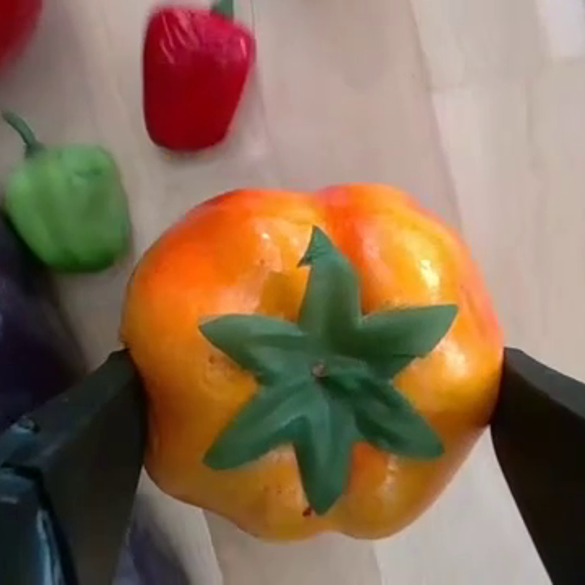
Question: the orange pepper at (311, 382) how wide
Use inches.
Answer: 2.6 inches.

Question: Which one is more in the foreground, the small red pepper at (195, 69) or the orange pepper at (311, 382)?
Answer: The orange pepper.

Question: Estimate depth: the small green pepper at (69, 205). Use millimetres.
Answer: 133 millimetres.

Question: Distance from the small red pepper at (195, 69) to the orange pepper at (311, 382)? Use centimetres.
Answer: 8.4 centimetres.

